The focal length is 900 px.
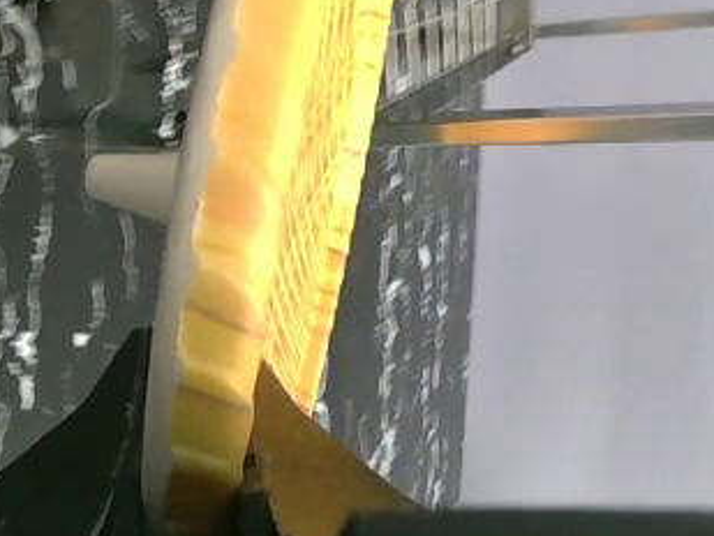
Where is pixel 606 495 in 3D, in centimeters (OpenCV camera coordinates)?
(23.3, 21.6, 90.9)

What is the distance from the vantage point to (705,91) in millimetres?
876

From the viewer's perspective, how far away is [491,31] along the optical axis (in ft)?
2.255

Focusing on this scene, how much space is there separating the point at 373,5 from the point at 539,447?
2.425 ft

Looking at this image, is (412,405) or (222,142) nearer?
(222,142)

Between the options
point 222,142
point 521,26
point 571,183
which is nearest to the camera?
point 222,142

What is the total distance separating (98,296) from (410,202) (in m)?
0.400

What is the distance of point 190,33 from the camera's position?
14.93 inches

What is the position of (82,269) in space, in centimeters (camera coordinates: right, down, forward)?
(-10.0, 0.1, 31.7)

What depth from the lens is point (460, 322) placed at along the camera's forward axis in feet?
2.875

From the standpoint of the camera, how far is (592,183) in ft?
2.977

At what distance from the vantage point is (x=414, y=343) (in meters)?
0.729

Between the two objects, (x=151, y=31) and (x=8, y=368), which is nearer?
(x=8, y=368)

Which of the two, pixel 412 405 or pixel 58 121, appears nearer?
pixel 58 121

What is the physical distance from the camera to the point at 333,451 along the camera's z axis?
9.5 centimetres

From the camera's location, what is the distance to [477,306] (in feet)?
3.075

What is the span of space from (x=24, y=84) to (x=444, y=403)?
613mm

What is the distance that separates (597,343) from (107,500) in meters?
0.869

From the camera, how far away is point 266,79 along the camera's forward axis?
8.1 centimetres

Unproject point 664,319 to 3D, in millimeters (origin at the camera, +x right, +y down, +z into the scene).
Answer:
(280, 47, 890)

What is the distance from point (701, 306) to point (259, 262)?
859 millimetres

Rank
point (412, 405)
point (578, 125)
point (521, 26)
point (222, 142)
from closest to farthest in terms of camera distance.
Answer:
point (222, 142)
point (578, 125)
point (521, 26)
point (412, 405)
